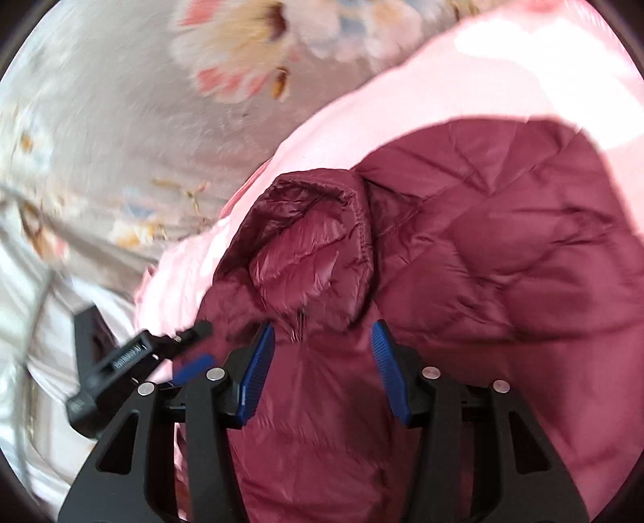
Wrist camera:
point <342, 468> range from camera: 106 mm
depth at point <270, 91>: 288 mm
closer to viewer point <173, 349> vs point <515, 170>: Point <515, 170>
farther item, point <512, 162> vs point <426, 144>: Point <426, 144>
